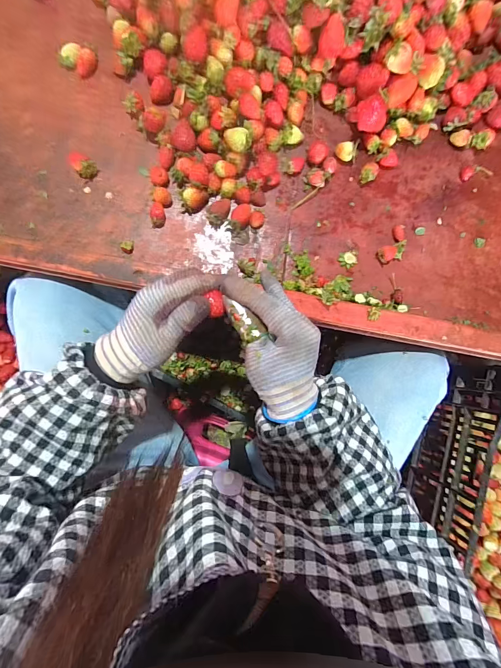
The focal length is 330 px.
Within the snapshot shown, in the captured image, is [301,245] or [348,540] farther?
[301,245]

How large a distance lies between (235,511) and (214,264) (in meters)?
0.285

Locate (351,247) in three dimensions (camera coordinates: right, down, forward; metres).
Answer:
(0.134, -0.115, 0.440)

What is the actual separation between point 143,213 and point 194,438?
15.88 inches

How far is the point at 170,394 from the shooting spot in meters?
0.858

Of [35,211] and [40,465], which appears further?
[35,211]

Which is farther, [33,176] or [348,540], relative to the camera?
[33,176]

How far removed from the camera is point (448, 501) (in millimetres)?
511

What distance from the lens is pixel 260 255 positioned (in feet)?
1.425

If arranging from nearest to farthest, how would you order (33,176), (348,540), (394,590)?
(394,590) < (348,540) < (33,176)

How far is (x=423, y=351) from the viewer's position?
47.6 cm

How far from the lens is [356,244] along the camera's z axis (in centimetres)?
44.1

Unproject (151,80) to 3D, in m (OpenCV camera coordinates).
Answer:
(-0.125, -0.322, 0.420)

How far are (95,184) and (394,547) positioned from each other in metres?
0.518

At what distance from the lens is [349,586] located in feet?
0.749

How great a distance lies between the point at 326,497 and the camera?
32.1 centimetres

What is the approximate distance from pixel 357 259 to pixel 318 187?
109mm

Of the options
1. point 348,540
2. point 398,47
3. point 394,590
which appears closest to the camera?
point 394,590

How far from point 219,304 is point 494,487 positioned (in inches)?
23.29

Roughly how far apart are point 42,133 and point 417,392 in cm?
59.6

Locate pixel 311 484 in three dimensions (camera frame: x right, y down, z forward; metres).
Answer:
(0.056, 0.140, 0.306)

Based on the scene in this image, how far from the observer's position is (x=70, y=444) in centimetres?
30.0

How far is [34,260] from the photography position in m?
0.387
